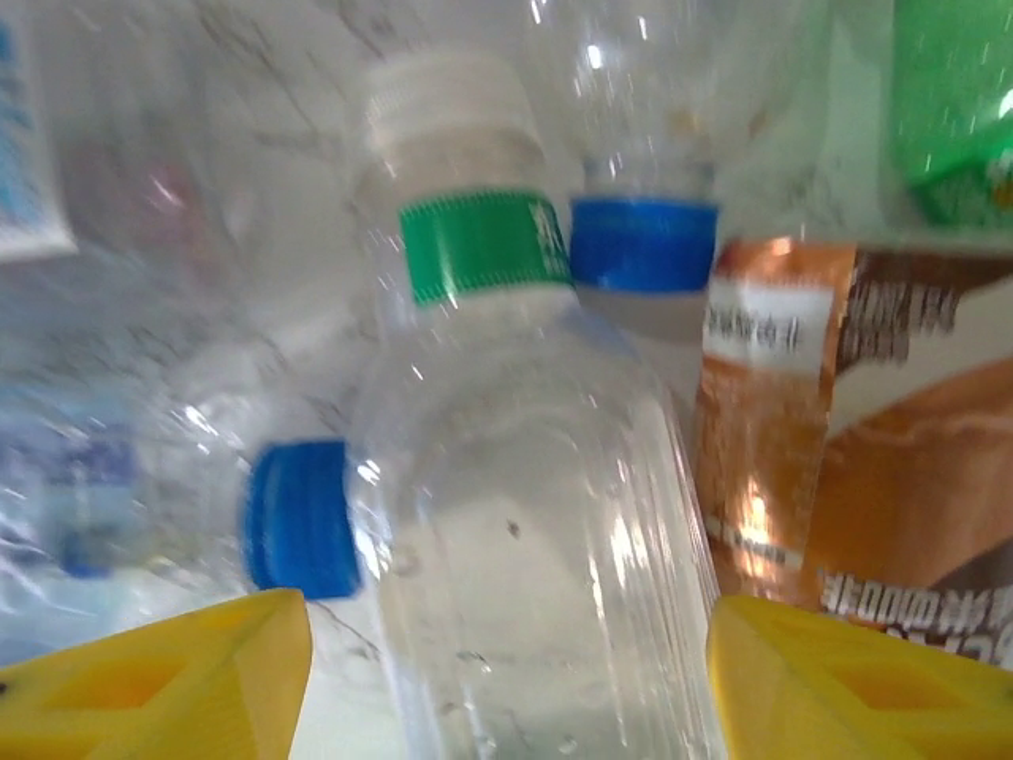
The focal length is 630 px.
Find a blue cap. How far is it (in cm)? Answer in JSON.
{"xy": [635, 244], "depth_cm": 12.0}
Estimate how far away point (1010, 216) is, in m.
0.11
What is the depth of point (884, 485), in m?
0.10
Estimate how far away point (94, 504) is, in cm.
15.5
